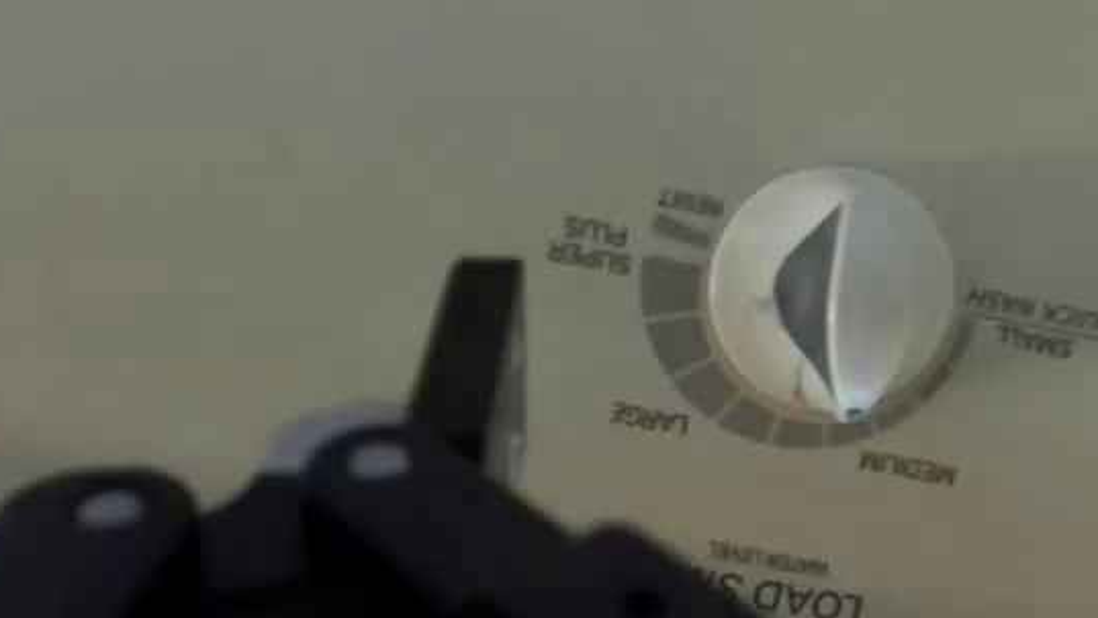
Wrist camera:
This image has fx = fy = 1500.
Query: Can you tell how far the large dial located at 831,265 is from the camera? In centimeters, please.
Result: Approximately 22.4 cm
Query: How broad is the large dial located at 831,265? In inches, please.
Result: Approximately 1.6 in
